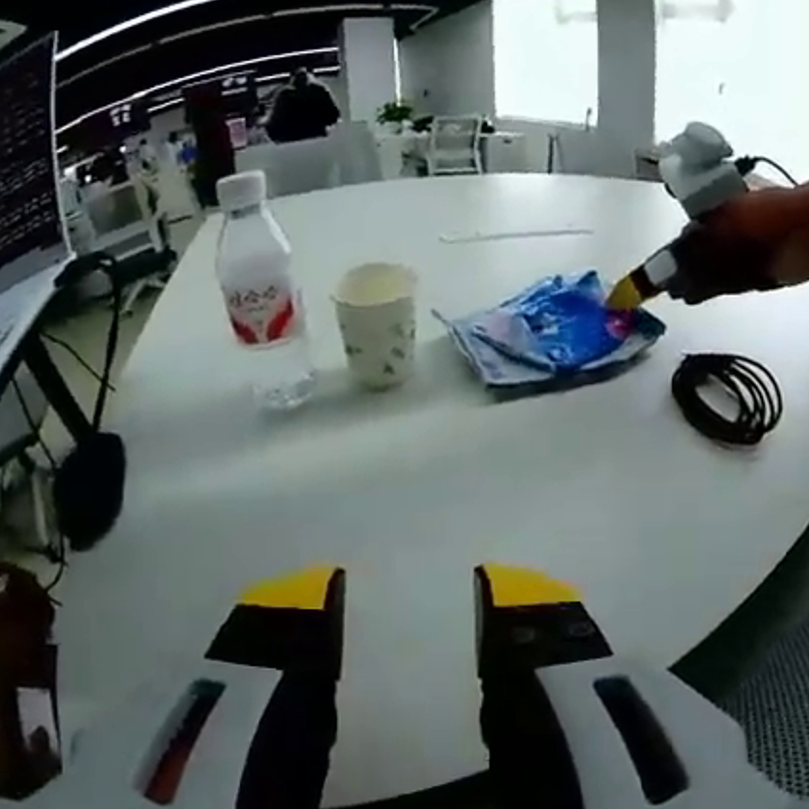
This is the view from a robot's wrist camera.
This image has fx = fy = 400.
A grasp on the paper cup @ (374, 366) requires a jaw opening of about 2.1 inches.
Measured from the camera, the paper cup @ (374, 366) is 11.7 inches away.
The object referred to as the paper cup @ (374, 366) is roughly 3.8 inches long.
